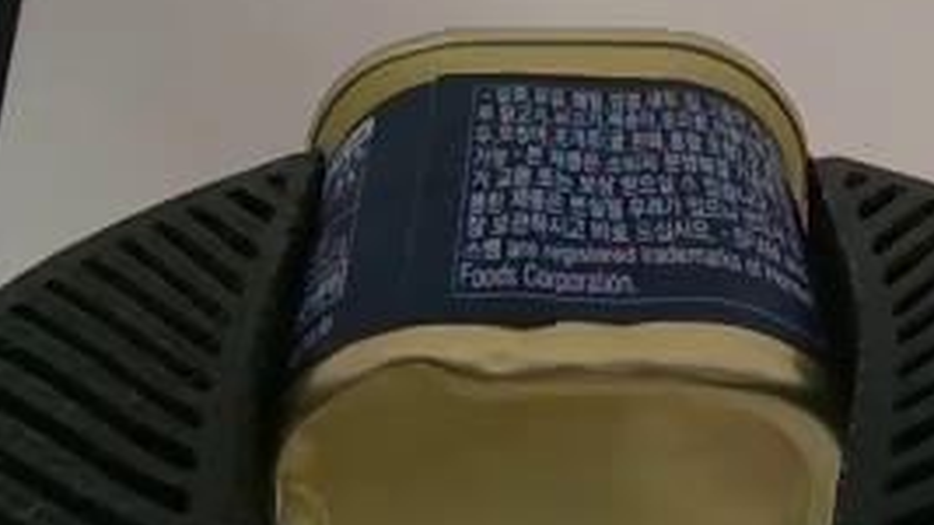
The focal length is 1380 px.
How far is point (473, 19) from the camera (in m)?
0.264
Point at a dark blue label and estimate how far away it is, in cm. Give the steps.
Location: (515, 201)
Edge pixels: (319, 223), (795, 210)
Apparent size = sqrt((795 - 319)**2 + (223 - 210)**2) = 476 px
True size ~ 3.8 cm
Distance from the camera = focal length * true size / apparent size = 1380 * 3.8 / 476 = 11.0 cm
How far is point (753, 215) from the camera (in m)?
0.108
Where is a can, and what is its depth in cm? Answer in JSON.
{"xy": [564, 446], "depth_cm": 9.7}
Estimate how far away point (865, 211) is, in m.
0.114
